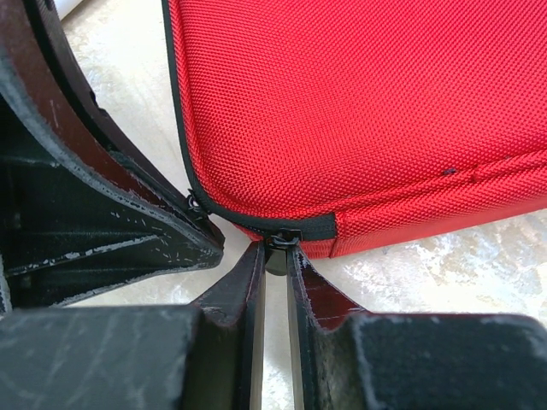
[request] Side offset from my fingertips to the rounded-square red fabric zip case at column 361, row 124?
[reply] right: 0.033 m
